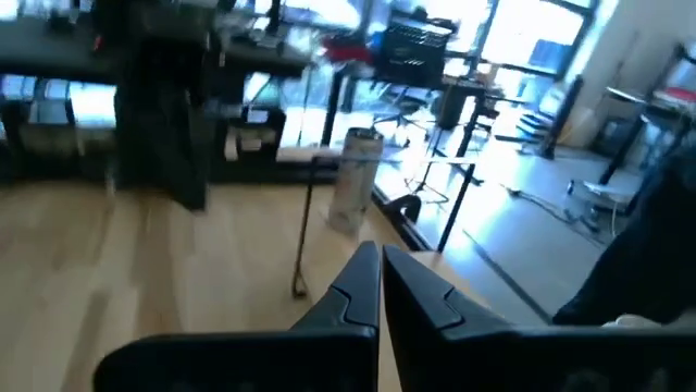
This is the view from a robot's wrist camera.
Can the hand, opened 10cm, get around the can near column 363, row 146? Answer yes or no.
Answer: yes
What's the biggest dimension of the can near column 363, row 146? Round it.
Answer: 16cm
